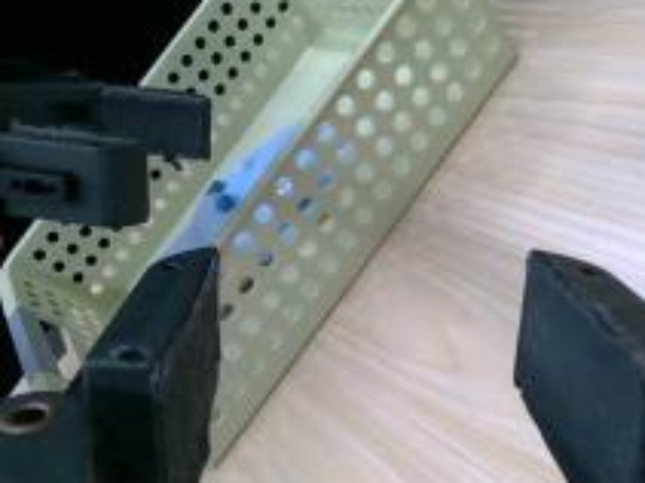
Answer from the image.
Can you tell how far the spot at <230, 126> is from the camera in cm? Answer: 48.2
How much farther from the camera is the spot at <145, 215> than the spot at <108, 420> in cm? Answer: 11.6
Estimate how far from the lens the spot at <93, 87> is. Answer in cm. Answer: 23.9
the spot at <285, 481> further from lens than the spot at <32, 288>
Answer yes or no. Answer: No.
